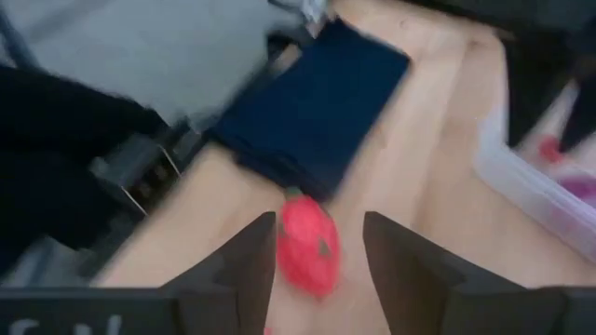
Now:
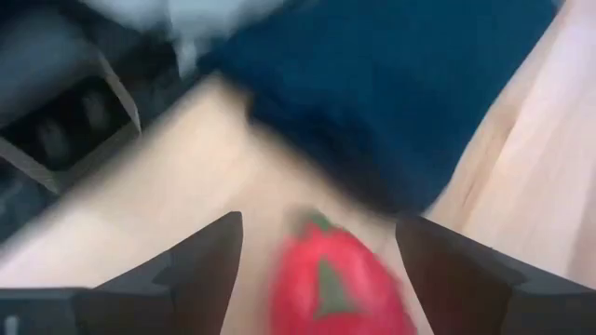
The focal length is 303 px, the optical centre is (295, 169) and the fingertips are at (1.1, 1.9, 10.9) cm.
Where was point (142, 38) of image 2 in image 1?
[173, 131]
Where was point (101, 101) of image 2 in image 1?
[163, 168]
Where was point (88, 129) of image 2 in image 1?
[159, 182]
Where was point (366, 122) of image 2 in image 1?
[298, 156]
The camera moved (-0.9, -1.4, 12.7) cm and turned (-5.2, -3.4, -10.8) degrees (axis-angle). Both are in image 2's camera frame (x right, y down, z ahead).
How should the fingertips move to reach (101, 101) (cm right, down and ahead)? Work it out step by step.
In image 1: (163, 168)
Lens distortion: small
Without the rotation = (163, 168) rotated by (5.2, 3.4, 10.8) degrees = (188, 118)
Parallax in x = 188 − 101 = 87 px
Pixels from centre = 188 − 295 = -107 px
Depth = (focal length × move right − pixels from centre × move ahead) ÷ parallax = (303 × (-0.9) − (-107) × 12.7) ÷ 87 = (-272.7 − (-1358.9)) ÷ 87 = 1086.2 ÷ 87 = 12.5 cm
Right of the camera = (x − centre x) × depth ÷ focal length = (101 − 295) × 12.5 ÷ 303 = -8.0 cm
Down from the camera = (y − centre y) × depth ÷ focal length = (101 − 169) × 12.5 ÷ 303 = -2.8 cm
From the fingertips = (right, down, depth) − fingertips = (-8.0, -2.8, 12.5) − (1.1, 1.9, 10.9) = (-9.1, -4.7, 1.6) cm
Is that point where the fingertips would close? no
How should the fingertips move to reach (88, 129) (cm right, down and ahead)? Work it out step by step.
In image 1: (159, 182)
Lens distortion: small
Without the rotation = (159, 182) rotated by (5.2, 3.4, 10.8) degrees = (182, 131)
Parallax in x = 182 − 88 = 94 px
Pixels from centre = 182 − 295 = -113 px
Depth = (focal length × move right − pixels from centre × move ahead) ÷ parallax = (303 × (-0.9) − (-113) × 12.7) ÷ 94 = (-272.7 − (-1435.1)) ÷ 94 = 1162.4 ÷ 94 = 12.4 cm
Right of the camera = (x − centre x) × depth ÷ focal length = (88 − 295) × 12.4 ÷ 303 = -8.5 cm
Down from the camera = (y − centre y) × depth ÷ focal length = (129 − 169) × 12.4 ÷ 303 = -1.6 cm
From the fingertips = (right, down, depth) − fingertips = (-8.5, -1.6, 12.4) − (1.1, 1.9, 10.9) = (-9.6, -3.5, 1.5) cm
Is that point where the fingertips would close? no
